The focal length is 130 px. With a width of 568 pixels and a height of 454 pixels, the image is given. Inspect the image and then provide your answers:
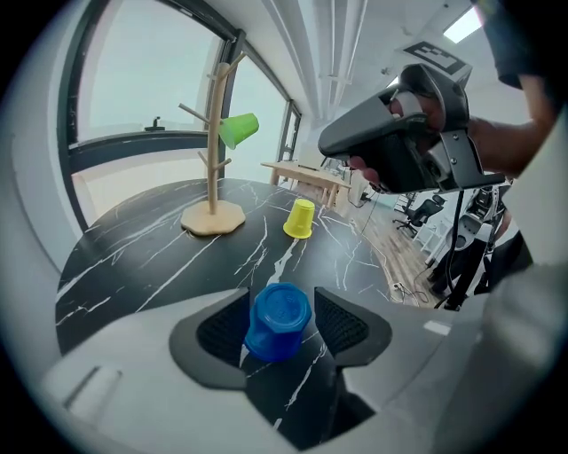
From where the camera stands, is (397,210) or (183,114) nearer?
(183,114)

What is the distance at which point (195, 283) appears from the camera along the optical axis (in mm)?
164

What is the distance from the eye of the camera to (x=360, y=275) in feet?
0.80

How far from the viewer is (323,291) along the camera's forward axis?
0.10 metres

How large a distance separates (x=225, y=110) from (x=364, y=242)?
1144 mm

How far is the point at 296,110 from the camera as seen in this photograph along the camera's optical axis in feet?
7.91

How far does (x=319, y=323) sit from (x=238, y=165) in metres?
1.48

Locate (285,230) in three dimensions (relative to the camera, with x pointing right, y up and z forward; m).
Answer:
(0.003, -0.020, 0.326)

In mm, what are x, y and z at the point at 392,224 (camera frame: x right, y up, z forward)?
(2762, -55, 2860)

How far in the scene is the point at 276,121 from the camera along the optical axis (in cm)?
183.8

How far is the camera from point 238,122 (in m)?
0.23

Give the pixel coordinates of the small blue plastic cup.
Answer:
[279,318]

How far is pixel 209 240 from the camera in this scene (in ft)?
0.80

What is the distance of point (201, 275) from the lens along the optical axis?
0.581 feet

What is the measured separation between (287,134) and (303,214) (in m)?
2.95

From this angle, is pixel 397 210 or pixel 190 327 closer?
pixel 190 327

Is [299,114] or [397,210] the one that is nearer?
[299,114]

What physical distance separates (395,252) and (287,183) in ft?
8.47
